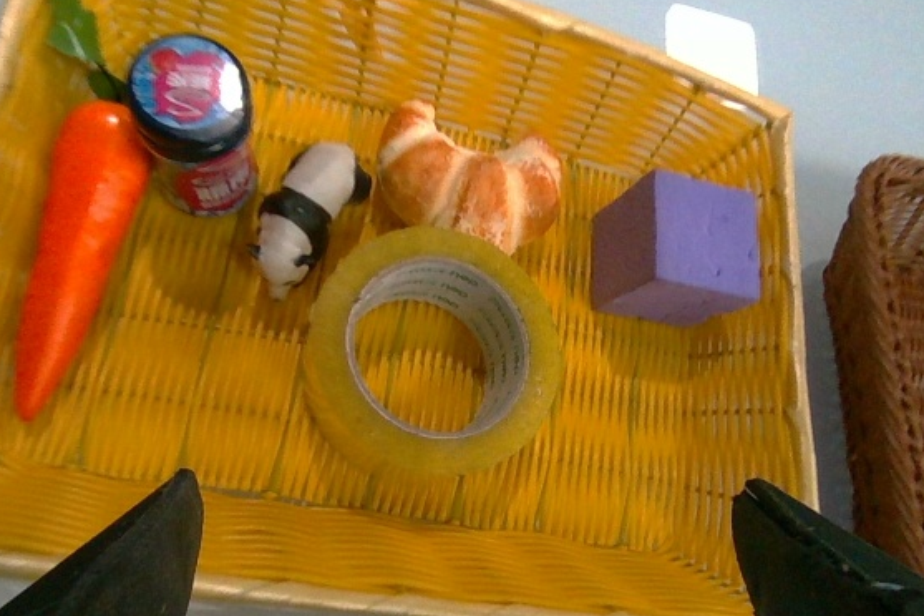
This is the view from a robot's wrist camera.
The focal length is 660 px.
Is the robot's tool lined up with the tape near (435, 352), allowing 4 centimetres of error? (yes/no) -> No.
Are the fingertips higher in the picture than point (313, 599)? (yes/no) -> Yes.
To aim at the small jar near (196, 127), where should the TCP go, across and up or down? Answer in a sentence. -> In the plane normal to the approach direction, the tool must move to align with the small jar near (196, 127) by 9 centimetres left and 2 centimetres up.
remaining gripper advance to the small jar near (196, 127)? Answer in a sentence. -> Depth-wise, along the approach, the small jar near (196, 127) lies in front of the fingers by 18 centimetres.
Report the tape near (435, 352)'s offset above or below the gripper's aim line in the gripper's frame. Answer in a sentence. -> The up/down offset of the tape near (435, 352) from the tool axis, in the end effector's frame, is 10 centimetres down.
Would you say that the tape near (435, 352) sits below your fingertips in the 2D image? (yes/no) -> No.
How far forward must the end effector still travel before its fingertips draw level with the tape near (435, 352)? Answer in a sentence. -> Projected onto the approach axis, the distance from the fingertips to the tape near (435, 352) comes to 21 centimetres.
